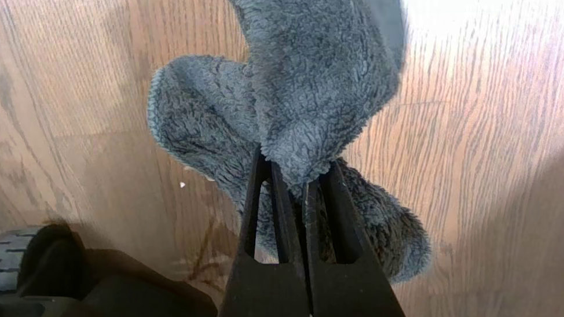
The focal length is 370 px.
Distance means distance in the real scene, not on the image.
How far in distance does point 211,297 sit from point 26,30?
44.2 cm

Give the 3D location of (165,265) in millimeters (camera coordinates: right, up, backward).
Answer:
(-178, -160, -553)

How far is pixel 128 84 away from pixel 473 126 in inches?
17.00

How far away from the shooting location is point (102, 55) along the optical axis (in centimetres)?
42.8

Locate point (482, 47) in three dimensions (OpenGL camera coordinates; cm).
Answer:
(23.1, 13.0, -44.2)

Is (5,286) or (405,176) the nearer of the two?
(5,286)

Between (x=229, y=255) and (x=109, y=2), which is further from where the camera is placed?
(x=229, y=255)

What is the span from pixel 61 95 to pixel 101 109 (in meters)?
0.051

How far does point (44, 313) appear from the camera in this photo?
1.139 ft

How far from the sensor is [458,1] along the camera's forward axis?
422mm

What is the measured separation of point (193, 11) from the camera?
0.413 meters

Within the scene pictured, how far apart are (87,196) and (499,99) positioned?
0.551 meters

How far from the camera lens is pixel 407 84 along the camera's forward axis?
456mm

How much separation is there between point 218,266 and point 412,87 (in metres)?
0.370

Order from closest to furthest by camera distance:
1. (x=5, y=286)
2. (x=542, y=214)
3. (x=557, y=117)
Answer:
(x=5, y=286)
(x=557, y=117)
(x=542, y=214)

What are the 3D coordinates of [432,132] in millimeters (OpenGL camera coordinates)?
(188, 34, -482)

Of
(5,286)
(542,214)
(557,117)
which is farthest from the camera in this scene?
(542,214)

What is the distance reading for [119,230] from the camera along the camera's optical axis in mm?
526

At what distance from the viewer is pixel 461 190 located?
0.516 meters

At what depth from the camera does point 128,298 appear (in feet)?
1.469

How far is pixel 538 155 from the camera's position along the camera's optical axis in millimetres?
498

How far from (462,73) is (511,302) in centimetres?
38.2
